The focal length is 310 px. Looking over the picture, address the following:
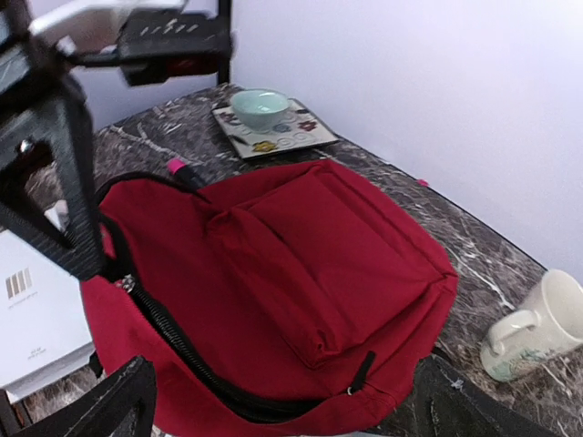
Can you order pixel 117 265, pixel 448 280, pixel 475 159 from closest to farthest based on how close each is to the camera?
pixel 117 265 < pixel 448 280 < pixel 475 159

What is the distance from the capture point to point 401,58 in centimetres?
49.9

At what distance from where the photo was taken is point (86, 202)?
0.366 feet

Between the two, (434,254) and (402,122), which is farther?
(402,122)

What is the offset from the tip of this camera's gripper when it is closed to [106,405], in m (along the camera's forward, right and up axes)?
(-0.030, -0.047, 0.002)

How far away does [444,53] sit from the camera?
0.438 metres

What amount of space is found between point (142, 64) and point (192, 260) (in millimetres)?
239

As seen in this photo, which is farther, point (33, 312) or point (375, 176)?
point (375, 176)

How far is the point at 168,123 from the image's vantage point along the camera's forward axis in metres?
0.633

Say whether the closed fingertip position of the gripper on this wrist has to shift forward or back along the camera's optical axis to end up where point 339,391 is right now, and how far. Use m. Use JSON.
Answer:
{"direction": "forward", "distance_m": 0.152}

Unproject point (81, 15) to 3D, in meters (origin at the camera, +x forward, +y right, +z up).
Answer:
(0.089, -0.082, 0.083)

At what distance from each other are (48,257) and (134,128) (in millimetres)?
589

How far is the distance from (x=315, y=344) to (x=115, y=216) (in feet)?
0.748

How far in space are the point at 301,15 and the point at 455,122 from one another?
1.303ft

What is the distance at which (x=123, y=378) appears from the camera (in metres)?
0.076

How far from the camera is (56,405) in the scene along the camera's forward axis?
23.2cm

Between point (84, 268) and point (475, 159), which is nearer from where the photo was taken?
point (84, 268)

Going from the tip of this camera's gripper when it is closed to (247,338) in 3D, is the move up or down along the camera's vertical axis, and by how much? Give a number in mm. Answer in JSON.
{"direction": "down", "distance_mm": 56}

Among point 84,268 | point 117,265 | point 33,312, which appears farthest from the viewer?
point 33,312

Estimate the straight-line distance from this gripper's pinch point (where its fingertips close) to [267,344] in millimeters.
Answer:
194

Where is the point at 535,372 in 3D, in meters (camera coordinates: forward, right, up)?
(0.302, 0.354, -0.216)

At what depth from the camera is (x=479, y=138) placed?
0.469 meters

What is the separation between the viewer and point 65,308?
27.4 cm

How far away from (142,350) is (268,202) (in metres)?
0.282

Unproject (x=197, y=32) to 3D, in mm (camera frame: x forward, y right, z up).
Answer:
(113, -37, 80)

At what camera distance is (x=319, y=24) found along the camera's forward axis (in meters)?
0.572

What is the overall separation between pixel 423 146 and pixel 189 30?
0.548m
